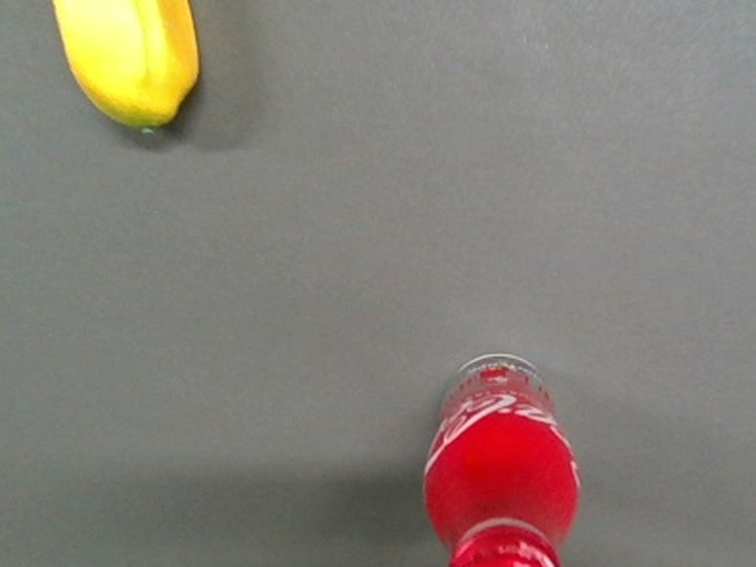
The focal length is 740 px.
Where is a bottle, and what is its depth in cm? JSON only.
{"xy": [502, 481], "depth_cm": 20.0}
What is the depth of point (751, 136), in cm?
33.0
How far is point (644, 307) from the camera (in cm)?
34.1
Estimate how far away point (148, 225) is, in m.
0.330
